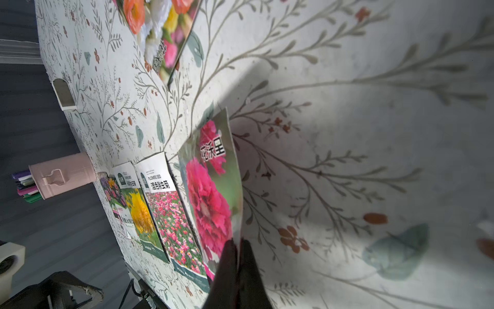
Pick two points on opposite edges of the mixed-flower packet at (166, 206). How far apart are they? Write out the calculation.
Actual size ≈ 16.7 cm
Opposite edges: (148, 158), (194, 282)
Apparent size = √((194 - 148)² + (282 - 158)²) = 132 px
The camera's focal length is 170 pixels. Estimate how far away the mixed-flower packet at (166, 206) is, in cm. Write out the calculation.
Distance from the camera = focal length × actual size / apparent size = 170 × 16.7 / 132 = 21.5 cm
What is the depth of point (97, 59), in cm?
24.0
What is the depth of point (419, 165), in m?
0.063
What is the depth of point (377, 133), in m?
0.068
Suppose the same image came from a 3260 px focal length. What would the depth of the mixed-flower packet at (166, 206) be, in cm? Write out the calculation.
Distance from the camera = focal length × actual size / apparent size = 3260 × 16.7 / 132 = 412.4 cm
